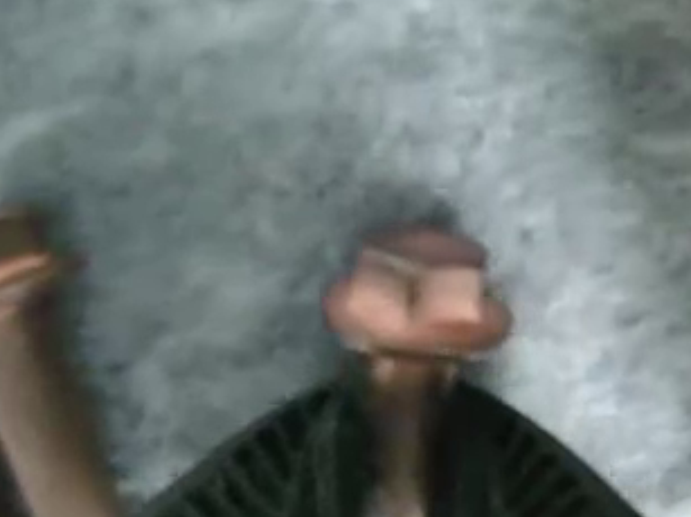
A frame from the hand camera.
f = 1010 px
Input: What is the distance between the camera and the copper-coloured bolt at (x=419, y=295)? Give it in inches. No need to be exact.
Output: 4 inches
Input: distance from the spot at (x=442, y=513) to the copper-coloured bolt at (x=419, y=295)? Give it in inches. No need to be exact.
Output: 1 inch
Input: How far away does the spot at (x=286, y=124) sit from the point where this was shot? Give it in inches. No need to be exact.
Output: 4 inches
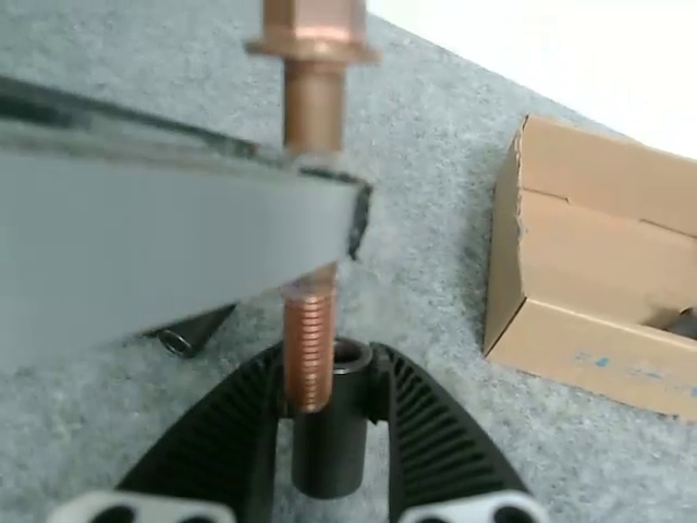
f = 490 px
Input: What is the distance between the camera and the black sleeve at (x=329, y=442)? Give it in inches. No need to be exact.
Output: 5 inches
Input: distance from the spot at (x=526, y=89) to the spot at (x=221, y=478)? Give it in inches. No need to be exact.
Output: 18 inches
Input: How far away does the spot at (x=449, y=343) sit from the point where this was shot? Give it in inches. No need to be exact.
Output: 10 inches
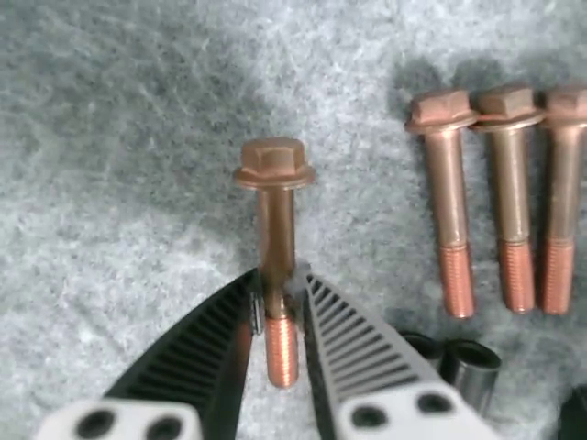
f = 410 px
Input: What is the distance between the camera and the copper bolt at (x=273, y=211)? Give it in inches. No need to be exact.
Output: 4 inches
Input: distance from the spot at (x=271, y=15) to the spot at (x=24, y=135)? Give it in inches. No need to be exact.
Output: 3 inches
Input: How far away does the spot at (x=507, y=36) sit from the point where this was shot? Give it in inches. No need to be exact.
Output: 5 inches
